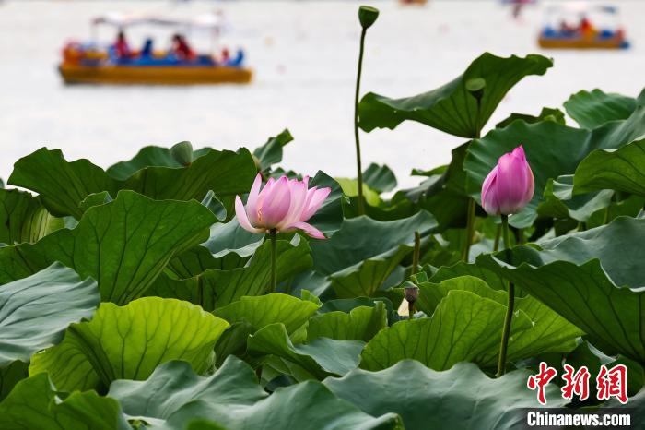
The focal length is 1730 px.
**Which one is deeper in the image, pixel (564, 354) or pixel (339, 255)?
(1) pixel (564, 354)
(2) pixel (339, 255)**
2

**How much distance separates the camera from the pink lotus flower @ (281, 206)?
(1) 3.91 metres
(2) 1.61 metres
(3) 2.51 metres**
1

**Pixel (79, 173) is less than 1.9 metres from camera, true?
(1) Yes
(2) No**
2

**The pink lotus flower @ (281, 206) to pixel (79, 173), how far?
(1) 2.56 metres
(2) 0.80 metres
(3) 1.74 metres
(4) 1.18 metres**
2

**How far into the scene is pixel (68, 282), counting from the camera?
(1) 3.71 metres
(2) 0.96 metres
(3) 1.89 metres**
1

